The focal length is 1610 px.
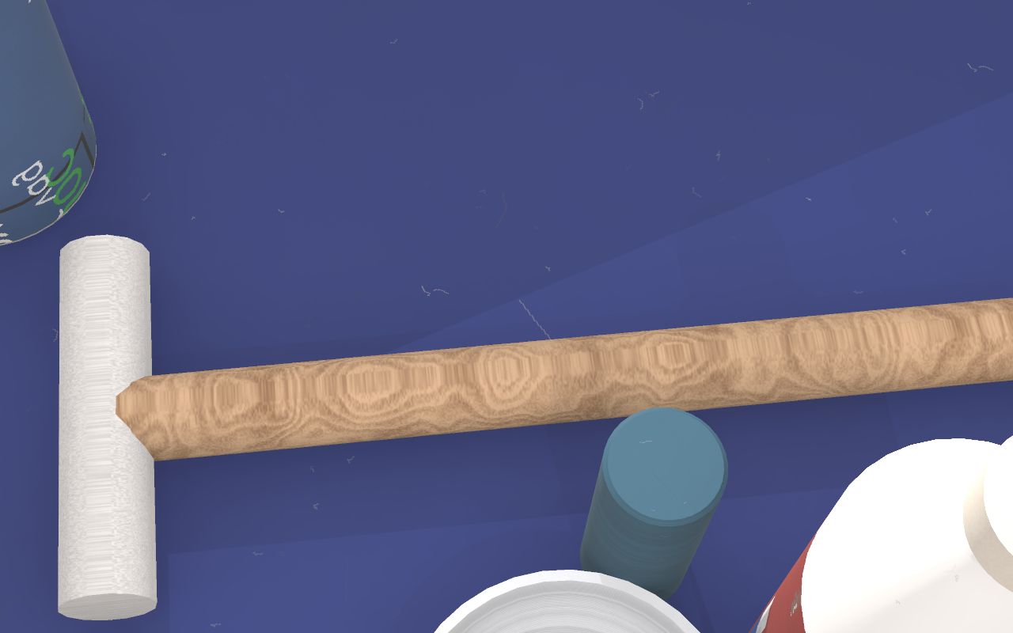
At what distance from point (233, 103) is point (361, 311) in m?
0.09

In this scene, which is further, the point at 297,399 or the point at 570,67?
the point at 570,67

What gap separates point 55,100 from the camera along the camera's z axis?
470 mm

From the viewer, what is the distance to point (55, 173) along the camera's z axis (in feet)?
1.60

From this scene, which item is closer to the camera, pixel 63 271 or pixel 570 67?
pixel 63 271

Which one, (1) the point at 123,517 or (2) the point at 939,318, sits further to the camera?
(2) the point at 939,318

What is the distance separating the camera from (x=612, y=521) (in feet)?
1.33

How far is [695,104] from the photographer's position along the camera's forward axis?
0.54m

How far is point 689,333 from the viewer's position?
47.5 centimetres

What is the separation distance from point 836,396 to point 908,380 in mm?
22

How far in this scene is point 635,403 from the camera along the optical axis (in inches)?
18.54

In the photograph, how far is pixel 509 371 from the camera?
1.529ft

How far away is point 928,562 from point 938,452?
3.4 centimetres

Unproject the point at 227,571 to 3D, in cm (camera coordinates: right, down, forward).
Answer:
(-8.1, 7.4, 46.4)

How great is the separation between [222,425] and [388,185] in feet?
0.34

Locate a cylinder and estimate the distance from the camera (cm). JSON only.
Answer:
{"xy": [654, 498], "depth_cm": 39.3}

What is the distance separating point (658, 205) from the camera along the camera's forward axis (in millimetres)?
520

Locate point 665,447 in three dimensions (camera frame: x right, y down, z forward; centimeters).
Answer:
(4.0, 3.2, 39.9)
